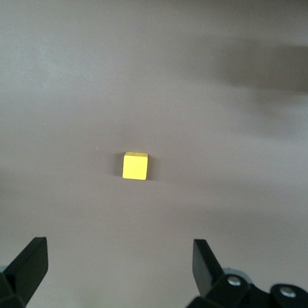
1. What is the depth value of the block near <136, 167>? [centimetres]
51.5 cm or so.
2. Compute the depth of point <35, 98> in camera coordinates. [centimetres]
I'd say 54.0 cm.
3. What is the distance between the camera and point <109, 48>? [centimetres]
I'd say 52.7 cm.
4. Distance, point <109, 48> to the block near <136, 167>? [centimetres]
Estimated: 26.1 cm.
5. Quick one: depth of point <301, 22>? [centimetres]
It's about 52.7 cm away.
6. Q: distance between point <34, 296> and point <66, 169>? [centimetres]
Just about 35.8 cm.
7. How long would a straight line from point <35, 98> to point <232, 215> be? [centimetres]
Looks like 52.8 cm.
